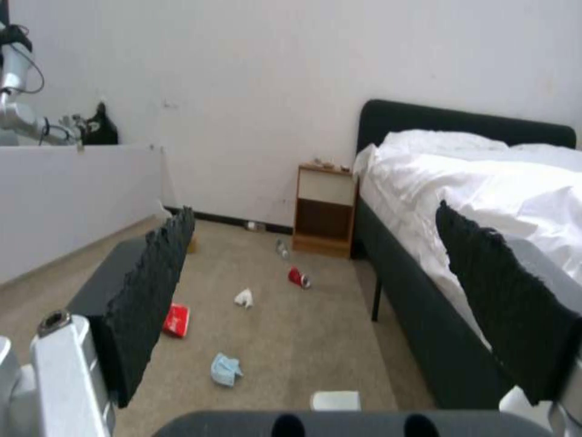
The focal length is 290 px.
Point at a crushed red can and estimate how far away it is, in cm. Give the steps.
Location: (302, 280)
Edges: (289, 271), (309, 286)
Apparent size = √((309 − 289)² + (286 − 271)²) = 25 px
Actual size ≈ 12.6 cm
Distance = focal length × actual size / apparent size = 290 × 12.6 / 25 = 146.2 cm
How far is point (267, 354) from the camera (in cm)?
102.0
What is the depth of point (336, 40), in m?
2.10
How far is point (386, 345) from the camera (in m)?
1.15
